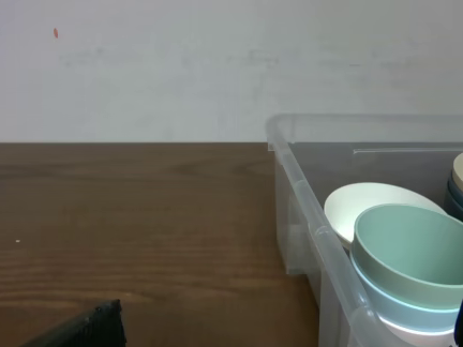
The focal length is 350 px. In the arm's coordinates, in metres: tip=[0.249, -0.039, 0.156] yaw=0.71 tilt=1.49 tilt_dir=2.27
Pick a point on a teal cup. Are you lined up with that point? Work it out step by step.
Teal cup: pixel (422, 256)
Where the gripper would land, going straight down: below the image
Gap right in the image ≈ 0.100 m
Gap up in the image ≈ 0.112 m
Image right, in the arm's axes = (cos(yaw), sin(yaw)) = (cos(0.71), sin(0.71)) = (0.758, 0.652)
Image up, in the arm's axes = (-sin(yaw), cos(yaw)) = (-0.652, 0.758)
Move = gap right · image right + gap up · image up = 0.100 · (0.758, 0.652) + 0.112 · (-0.652, 0.758) = (0.003, 0.150) m
Goal = tip + move = (0.249, -0.039) + (0.003, 0.150) = (0.252, 0.111) m
Distance to move = √(0.003² + 0.150²) = 0.150 m
Lined up (within 0.02 m)? 0.150 ≥ 0.02, so no
